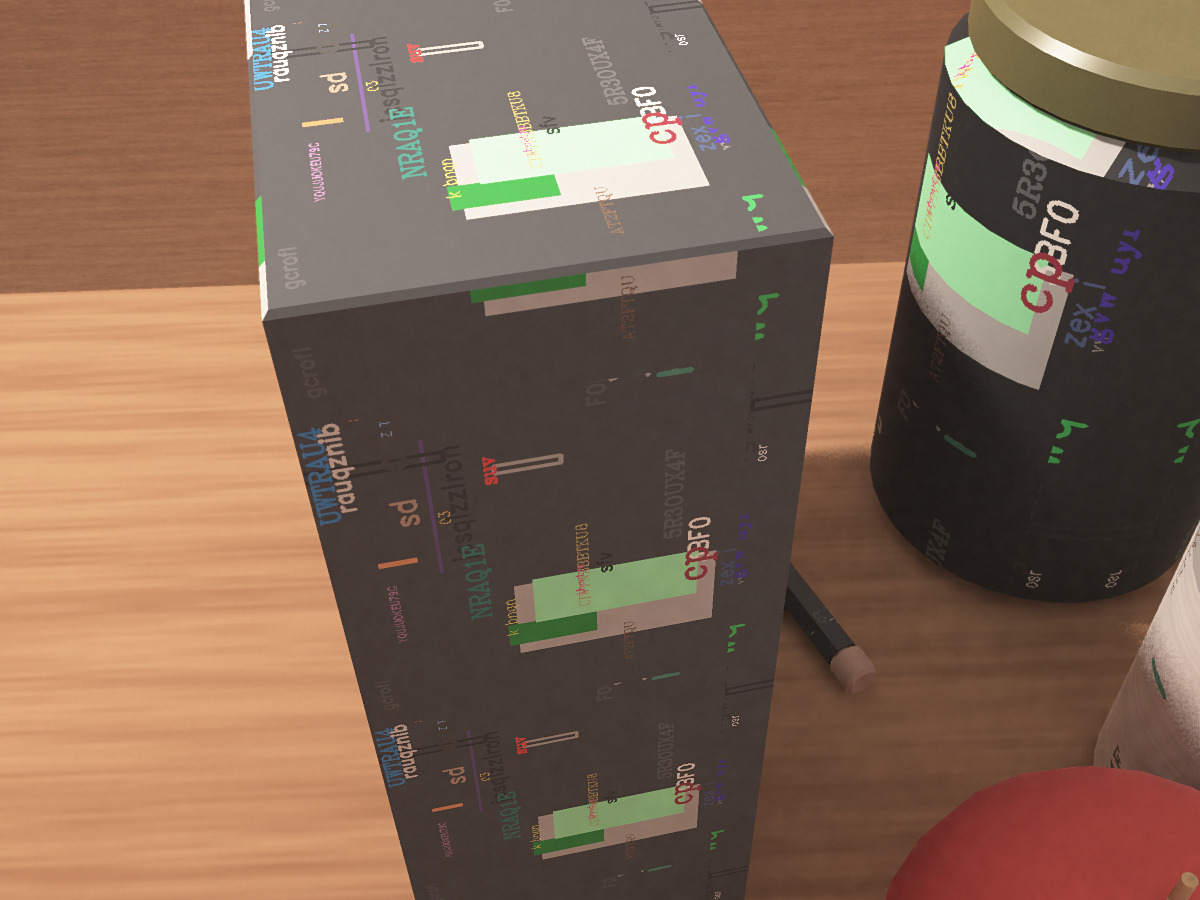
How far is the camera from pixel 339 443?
151 mm

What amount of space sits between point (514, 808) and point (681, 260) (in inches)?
4.39

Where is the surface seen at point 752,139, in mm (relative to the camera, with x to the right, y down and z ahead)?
(18, -37, 157)

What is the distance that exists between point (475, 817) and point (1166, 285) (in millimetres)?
170

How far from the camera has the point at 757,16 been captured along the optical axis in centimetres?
240.5

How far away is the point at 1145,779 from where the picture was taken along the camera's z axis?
0.234 metres

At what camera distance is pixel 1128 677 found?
0.288 meters

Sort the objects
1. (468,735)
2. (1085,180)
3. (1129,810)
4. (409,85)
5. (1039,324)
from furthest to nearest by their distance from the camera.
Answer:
(1039,324) > (1085,180) > (1129,810) > (468,735) > (409,85)

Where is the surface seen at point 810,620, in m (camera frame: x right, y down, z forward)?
(0.053, 0.043, 0.332)

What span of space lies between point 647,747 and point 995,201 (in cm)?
13.7

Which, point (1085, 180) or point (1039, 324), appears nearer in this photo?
point (1085, 180)

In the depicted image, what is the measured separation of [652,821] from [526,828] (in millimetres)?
23

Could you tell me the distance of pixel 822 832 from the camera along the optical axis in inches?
11.82

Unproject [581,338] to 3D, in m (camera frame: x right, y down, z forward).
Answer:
(-0.002, -0.012, 0.147)

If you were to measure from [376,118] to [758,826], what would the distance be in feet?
0.655

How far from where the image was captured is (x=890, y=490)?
0.352 meters

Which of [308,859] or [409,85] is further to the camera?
[308,859]

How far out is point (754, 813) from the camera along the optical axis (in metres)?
0.236

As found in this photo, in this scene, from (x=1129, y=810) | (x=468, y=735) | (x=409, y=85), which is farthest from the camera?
(x=1129, y=810)

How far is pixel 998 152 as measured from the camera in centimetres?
26.5

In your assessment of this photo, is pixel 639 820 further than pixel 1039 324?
No

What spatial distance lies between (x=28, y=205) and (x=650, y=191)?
83.07 inches

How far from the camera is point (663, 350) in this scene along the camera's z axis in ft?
0.496
